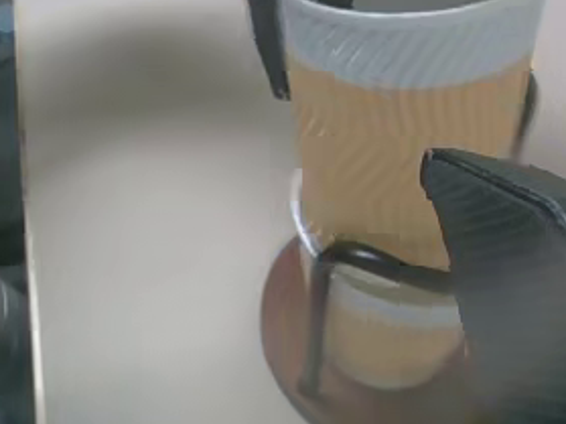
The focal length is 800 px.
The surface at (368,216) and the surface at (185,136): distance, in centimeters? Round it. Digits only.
18
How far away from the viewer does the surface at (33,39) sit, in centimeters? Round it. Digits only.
42
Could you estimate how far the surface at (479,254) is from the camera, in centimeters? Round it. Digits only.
10
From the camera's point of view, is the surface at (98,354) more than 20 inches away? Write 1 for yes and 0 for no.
0
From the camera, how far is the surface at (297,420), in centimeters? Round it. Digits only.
32
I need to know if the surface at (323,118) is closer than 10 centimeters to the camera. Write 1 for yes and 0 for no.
0
